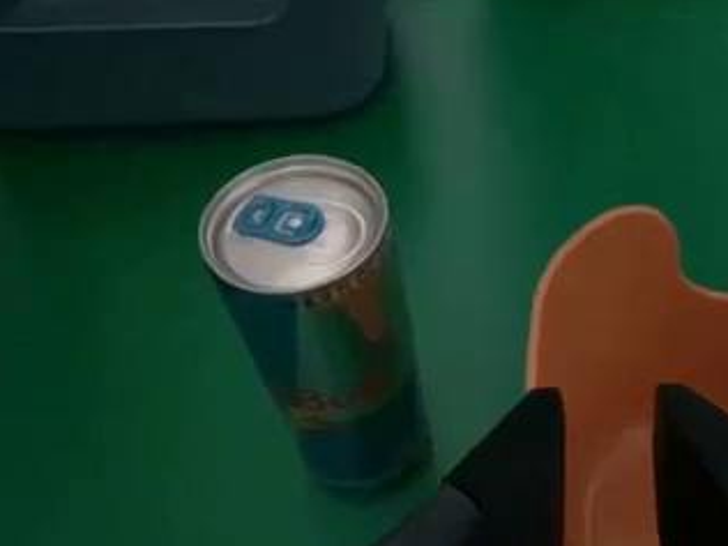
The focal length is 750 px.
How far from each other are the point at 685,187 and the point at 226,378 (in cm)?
25.2

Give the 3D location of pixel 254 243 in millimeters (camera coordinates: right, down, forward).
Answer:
(-28, -8, 217)

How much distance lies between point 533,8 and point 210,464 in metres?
0.366

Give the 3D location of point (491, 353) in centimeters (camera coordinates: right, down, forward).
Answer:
(5.8, 3.7, 33.8)

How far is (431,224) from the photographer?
1.294 ft

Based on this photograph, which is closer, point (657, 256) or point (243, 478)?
point (657, 256)

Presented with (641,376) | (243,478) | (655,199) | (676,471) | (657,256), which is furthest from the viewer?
(655,199)

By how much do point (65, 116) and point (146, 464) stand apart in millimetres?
221

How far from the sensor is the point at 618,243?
22.3cm

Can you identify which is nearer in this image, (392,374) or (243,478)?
(392,374)

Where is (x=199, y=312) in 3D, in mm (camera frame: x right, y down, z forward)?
(-75, 19, 379)

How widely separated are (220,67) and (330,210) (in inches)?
8.81

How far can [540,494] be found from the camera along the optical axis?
72 mm

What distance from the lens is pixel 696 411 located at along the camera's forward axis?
0.289ft

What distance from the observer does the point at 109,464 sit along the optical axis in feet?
1.096

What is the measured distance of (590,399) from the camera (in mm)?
265

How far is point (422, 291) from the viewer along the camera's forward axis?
368 mm

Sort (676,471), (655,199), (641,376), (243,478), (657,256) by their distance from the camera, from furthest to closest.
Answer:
(655,199)
(243,478)
(641,376)
(657,256)
(676,471)

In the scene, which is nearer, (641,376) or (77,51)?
(641,376)

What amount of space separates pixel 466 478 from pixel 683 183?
0.359 metres

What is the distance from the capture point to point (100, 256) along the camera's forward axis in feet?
1.349

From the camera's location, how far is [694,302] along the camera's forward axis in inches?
9.71

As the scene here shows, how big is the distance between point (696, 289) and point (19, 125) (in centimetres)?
38.6
